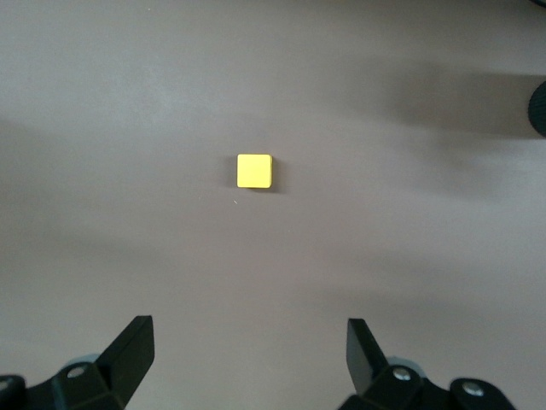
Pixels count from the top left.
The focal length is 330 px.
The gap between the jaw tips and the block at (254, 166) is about 34.9 cm.
